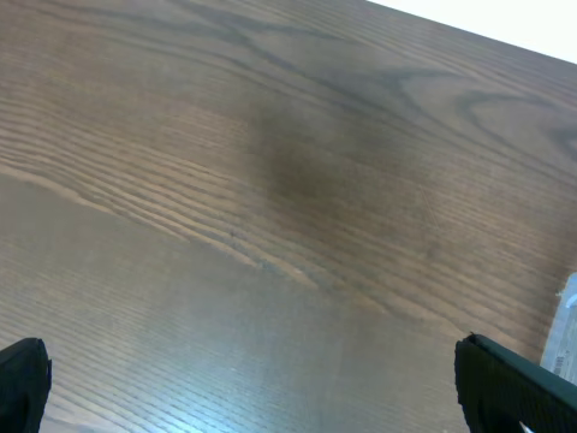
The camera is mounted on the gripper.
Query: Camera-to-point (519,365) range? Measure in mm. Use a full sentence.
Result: The camera depth at point (519,365) is 73 mm.
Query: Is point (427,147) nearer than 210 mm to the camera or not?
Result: No.
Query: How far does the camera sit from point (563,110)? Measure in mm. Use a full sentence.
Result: Seen from the camera, point (563,110) lies at a depth of 457 mm.
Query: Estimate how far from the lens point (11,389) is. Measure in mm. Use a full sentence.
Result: Along the camera's viewing axis, point (11,389) is 73 mm out.
